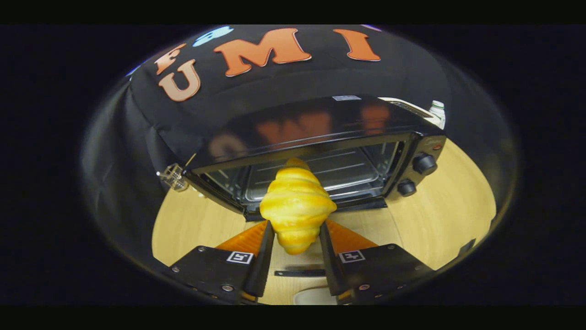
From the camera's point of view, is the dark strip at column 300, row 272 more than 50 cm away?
Nope.
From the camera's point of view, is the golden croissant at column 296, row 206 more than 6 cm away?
Yep.
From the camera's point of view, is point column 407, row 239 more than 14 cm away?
Yep.
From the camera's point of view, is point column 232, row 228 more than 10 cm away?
Yep.
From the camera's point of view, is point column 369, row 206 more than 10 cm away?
Yep.
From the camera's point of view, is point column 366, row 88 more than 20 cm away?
Yep.
